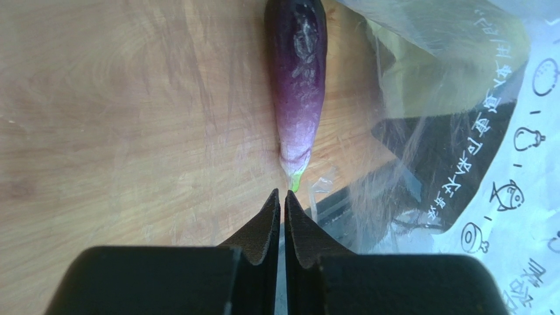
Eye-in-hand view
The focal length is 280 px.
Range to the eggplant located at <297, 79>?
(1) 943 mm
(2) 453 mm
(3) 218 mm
(3)

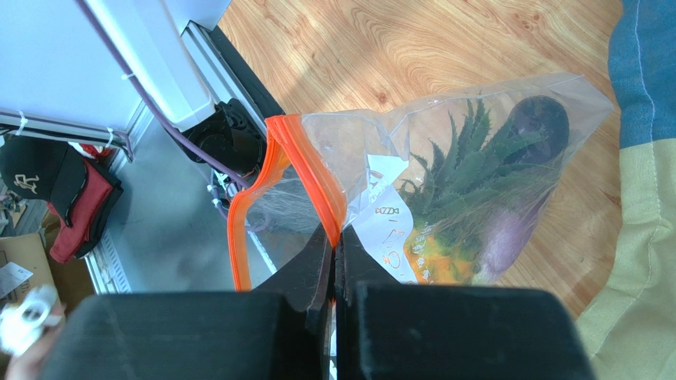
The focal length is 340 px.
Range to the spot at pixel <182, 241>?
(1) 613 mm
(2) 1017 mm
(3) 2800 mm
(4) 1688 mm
(1)

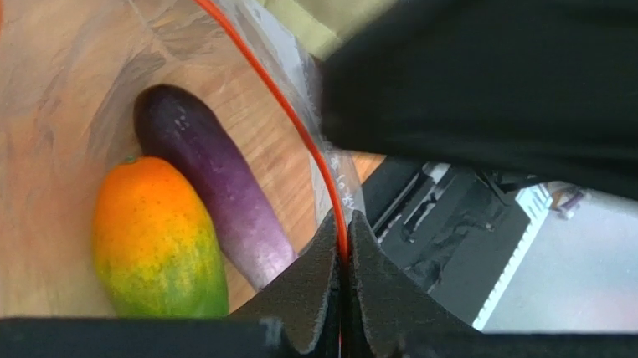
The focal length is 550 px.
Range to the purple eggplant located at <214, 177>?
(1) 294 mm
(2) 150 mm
(1)

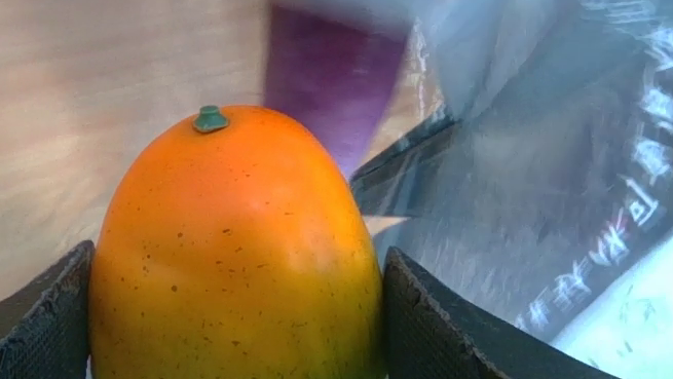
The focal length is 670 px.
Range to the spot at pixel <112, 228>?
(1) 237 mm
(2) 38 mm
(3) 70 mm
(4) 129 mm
(4)

